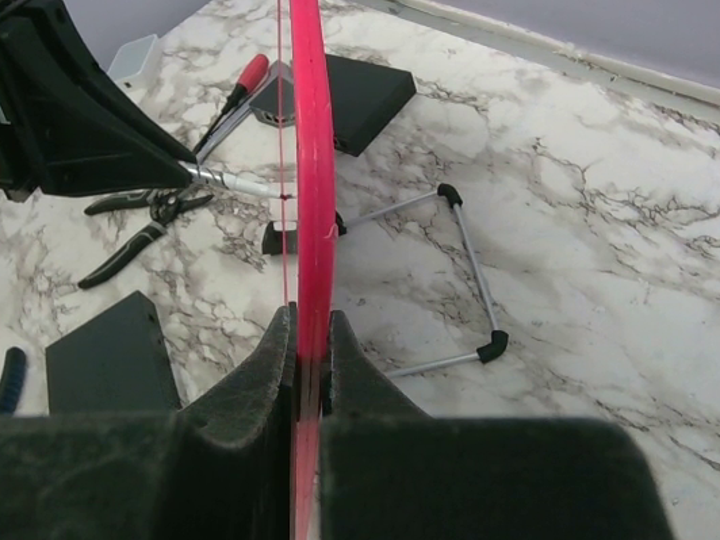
The point at x=80, y=85 is how far from the camera?
[1] 19 inches
[2] 12 inches
Answer: 2
The point at x=593, y=103 is how far from the camera?
[1] 30 inches
[2] 18 inches
Answer: 2
The point at x=680, y=356 is how far from the camera?
[1] 5 inches
[2] 13 inches
[3] 8 inches
Answer: 2
